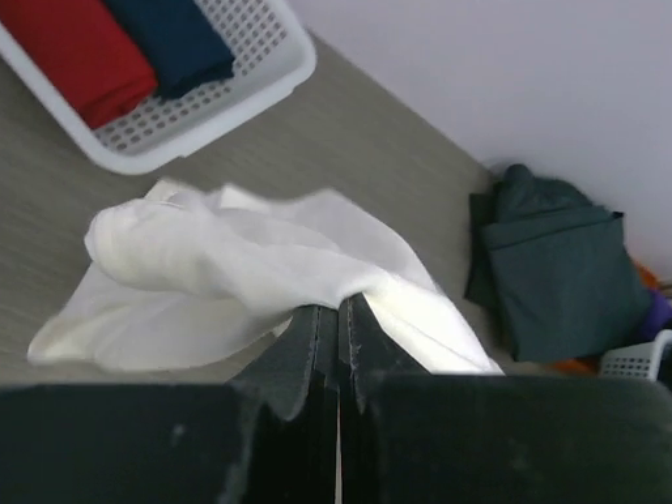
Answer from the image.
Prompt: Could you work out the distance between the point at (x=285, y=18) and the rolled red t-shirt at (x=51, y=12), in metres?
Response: around 0.212 metres

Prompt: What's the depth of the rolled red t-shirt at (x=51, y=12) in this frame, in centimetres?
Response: around 42.2 centimetres

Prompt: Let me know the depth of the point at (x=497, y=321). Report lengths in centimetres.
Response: around 74.0 centimetres

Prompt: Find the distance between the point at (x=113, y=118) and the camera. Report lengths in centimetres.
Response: around 47.4 centimetres

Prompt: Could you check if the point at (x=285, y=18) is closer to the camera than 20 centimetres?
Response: no

